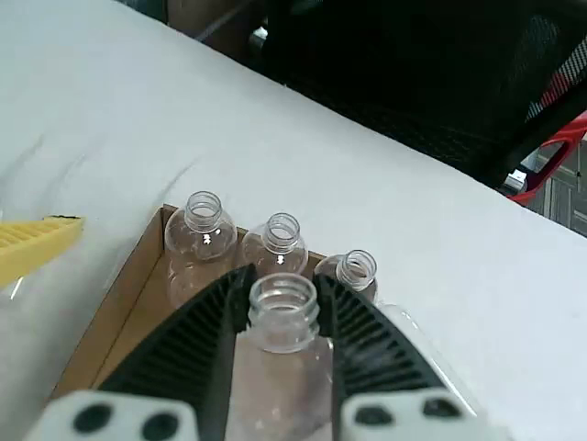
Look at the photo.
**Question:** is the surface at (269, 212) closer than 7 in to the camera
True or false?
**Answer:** false

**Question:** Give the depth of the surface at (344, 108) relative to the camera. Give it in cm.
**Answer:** 62.6 cm

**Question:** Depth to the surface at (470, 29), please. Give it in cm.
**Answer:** 44.8 cm

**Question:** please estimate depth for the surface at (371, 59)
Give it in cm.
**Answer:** 55.5 cm

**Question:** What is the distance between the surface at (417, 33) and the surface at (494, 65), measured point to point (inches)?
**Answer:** 3.8 in

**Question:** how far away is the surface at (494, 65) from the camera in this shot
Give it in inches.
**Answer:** 18.2 in

